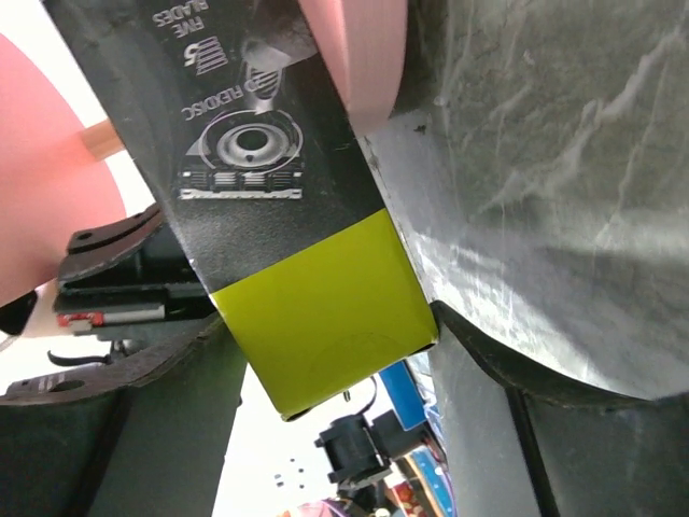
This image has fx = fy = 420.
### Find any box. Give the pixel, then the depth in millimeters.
x=312, y=307, 117 millimetres

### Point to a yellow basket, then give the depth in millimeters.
not in view

